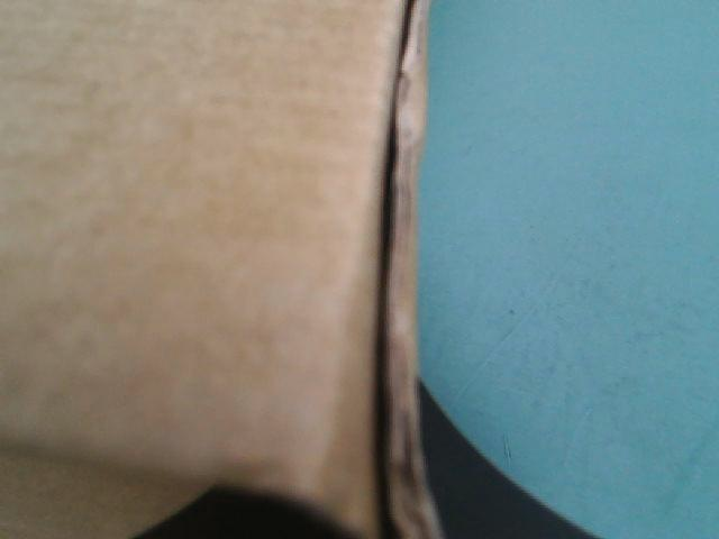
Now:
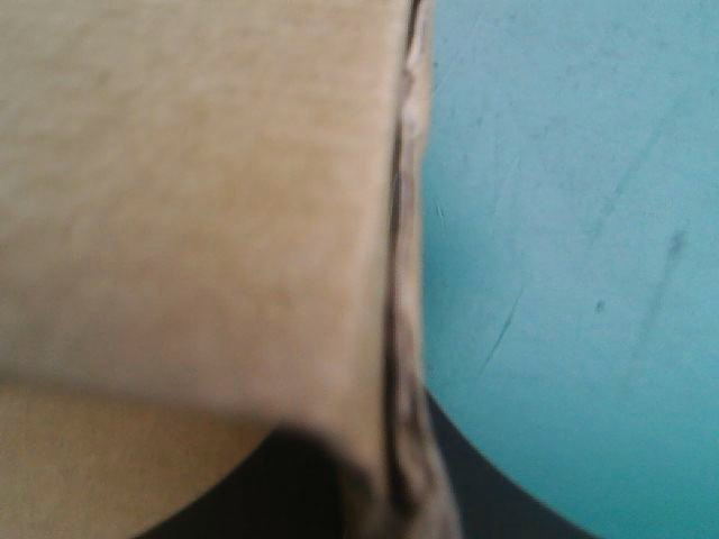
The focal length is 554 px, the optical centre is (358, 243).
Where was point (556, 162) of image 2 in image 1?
[617, 414]
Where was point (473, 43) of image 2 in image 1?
[538, 293]
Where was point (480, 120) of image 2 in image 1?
[543, 362]
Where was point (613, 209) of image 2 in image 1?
[676, 472]
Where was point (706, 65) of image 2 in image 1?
out of view
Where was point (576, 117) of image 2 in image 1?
[635, 374]
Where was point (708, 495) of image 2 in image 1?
out of view
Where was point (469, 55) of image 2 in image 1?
[534, 303]
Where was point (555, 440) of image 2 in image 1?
out of view
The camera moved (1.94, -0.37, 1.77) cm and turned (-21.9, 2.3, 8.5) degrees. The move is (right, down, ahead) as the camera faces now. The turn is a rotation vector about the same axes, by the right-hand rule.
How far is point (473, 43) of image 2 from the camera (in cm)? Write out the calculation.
Match in image 1: (538, 293)
Lens distortion: small
With the camera's turn undone = (538, 293) rotated by (21.9, -2.3, -8.5) degrees = (511, 51)
Disparity in x = 511 − 473 = 38 px
Pixels from centre = 511 − 358 = 153 px
Depth = (focal length × move right − pixels from centre × move ahead) / disparity = (554 × 1.94 − 153 × 1.77) / 38 = (1074.76 − 270.81) / 38 = 803.95 / 38 = 21.2 cm
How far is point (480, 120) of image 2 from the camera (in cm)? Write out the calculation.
Match in image 1: (543, 362)
Lens distortion: small
With the camera's turn undone = (543, 362) rotated by (21.9, -2.3, -8.5) degrees = (518, 121)
Disparity in x = 518 − 480 = 38 px
Pixels from centre = 518 − 358 = 160 px
Depth = (focal length × move right − pixels from centre × move ahead) / disparity = (554 × 1.94 − 160 × 1.77) / 38 = (1074.76 − 283.2) / 38 = 791.56 / 38 = 20.8 cm
